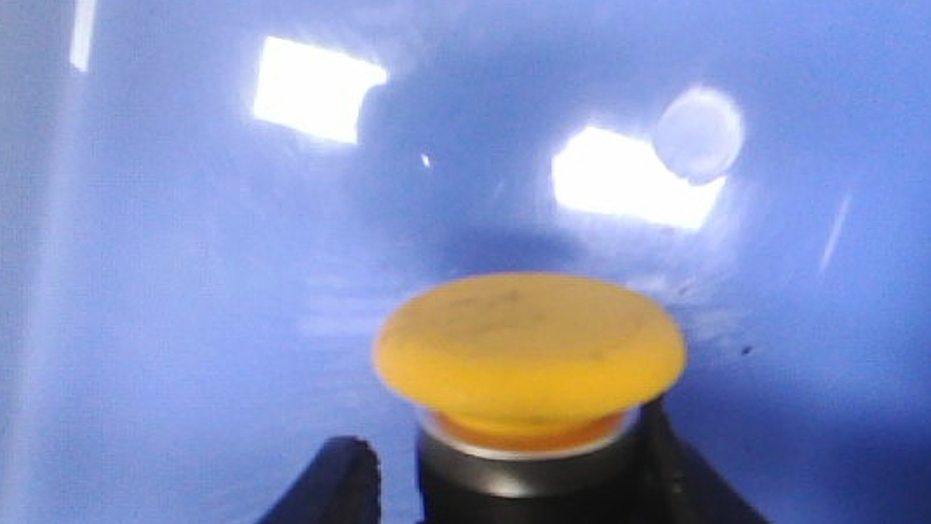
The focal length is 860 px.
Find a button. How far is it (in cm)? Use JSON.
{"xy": [528, 357], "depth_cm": 10.2}
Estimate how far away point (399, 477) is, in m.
0.160
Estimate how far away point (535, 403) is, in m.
0.098
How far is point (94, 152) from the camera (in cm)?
14.3
